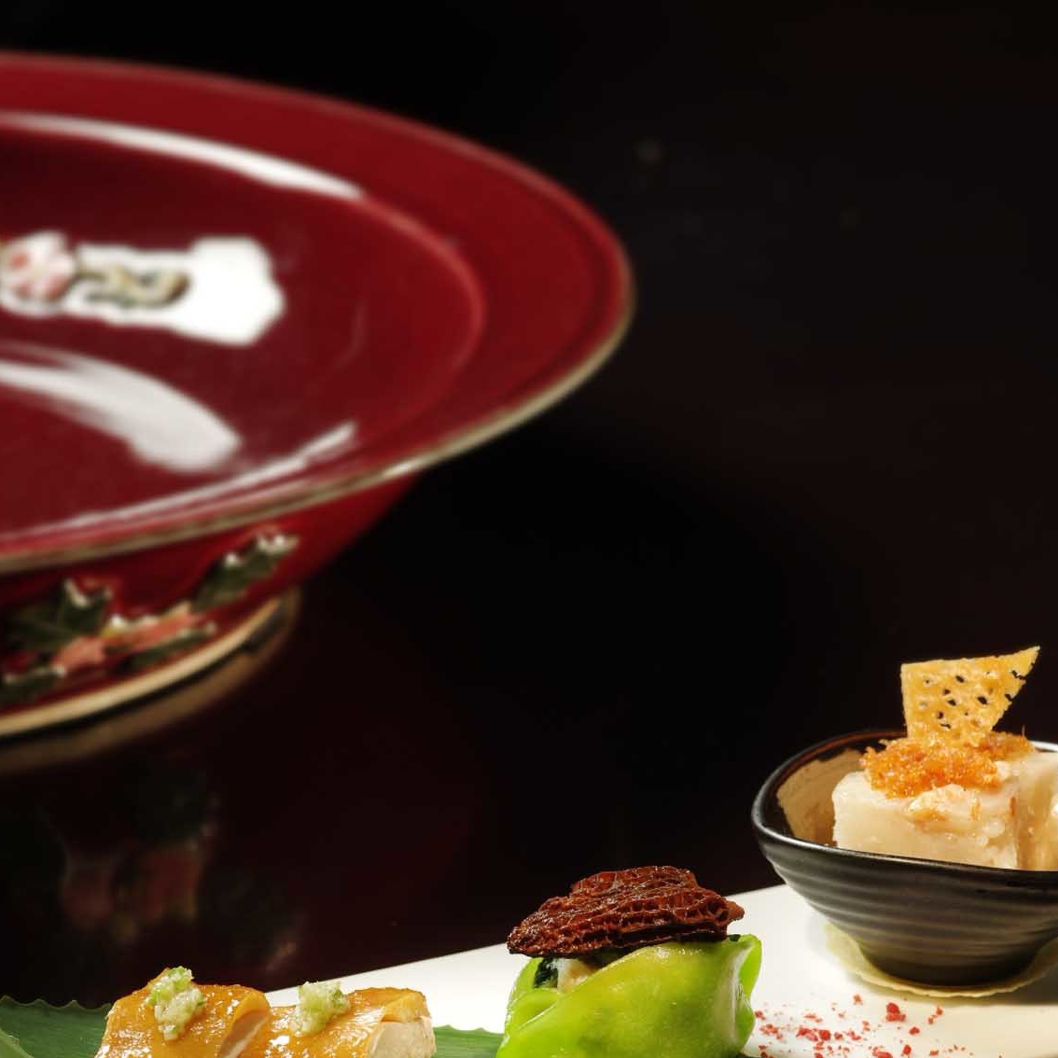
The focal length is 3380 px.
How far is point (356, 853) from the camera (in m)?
0.844
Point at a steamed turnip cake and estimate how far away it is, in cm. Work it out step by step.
Position in the image: (958, 777)
Opposite edges: (833, 828), (1052, 752)
Span in pixels = √((1052 - 833)² + (828 - 752)²) = 232 px
Actual span ≈ 5.0 cm
Distance = focal length × actual span / span in pixels = 3380 × 5.0 / 232 = 72.8 cm
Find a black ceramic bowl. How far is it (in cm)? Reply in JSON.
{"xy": [939, 894], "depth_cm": 71.0}
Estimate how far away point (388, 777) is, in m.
0.893
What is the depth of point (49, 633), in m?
0.821
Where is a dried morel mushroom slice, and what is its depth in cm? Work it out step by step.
Position in the image: (625, 914)
Opposite edges: (506, 939), (732, 901)
Span in pixels = √((732 - 506)² + (939 - 901)²) = 229 px
Actual span ≈ 4.7 cm
Distance = focal length × actual span / span in pixels = 3380 × 4.7 / 229 = 69.4 cm
